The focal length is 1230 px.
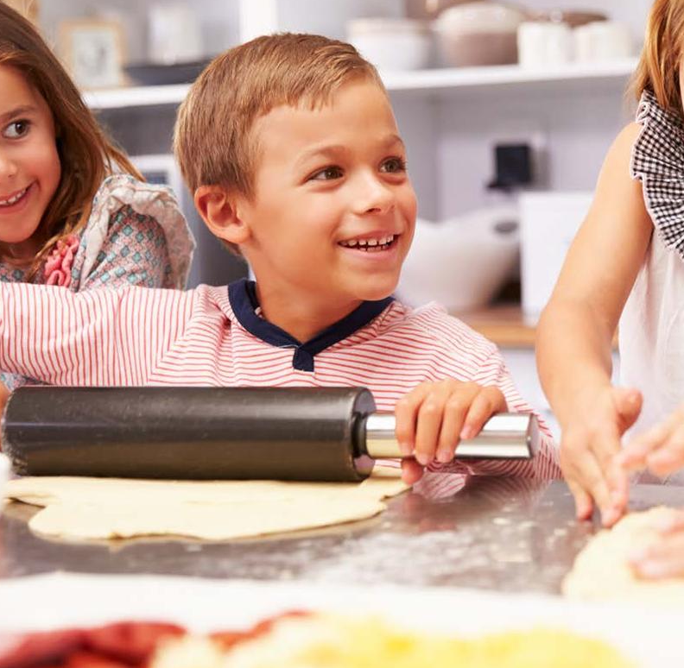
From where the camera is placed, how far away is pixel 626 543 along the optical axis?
746 millimetres

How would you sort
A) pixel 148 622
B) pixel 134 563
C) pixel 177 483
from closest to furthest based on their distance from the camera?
pixel 148 622 < pixel 134 563 < pixel 177 483

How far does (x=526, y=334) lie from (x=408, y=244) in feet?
3.77

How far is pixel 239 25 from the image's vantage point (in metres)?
3.29

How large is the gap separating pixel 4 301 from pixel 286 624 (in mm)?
792

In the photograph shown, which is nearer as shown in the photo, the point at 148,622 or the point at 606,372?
the point at 148,622

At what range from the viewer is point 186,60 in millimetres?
2995

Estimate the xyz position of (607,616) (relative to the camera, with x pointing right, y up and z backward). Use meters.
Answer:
(0.14, -0.14, -0.63)

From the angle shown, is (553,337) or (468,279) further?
(468,279)

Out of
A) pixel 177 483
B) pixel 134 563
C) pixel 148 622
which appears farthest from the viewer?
pixel 177 483

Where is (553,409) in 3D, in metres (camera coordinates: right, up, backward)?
(0.18, -0.06, -1.05)

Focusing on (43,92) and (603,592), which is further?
(43,92)

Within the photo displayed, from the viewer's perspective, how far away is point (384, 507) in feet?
2.91

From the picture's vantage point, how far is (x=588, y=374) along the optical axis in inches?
41.0

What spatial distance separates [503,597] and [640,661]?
10 cm

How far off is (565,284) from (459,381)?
10.3 inches

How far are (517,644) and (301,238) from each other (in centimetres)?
70

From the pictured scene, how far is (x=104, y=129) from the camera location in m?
1.90

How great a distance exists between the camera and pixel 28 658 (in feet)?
1.98

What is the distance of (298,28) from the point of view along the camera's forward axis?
9.03 ft

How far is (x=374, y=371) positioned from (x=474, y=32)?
1.52 m

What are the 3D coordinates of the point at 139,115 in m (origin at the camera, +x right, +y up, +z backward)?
(-0.56, 0.60, -3.41)

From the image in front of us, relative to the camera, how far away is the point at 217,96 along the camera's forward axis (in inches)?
51.6
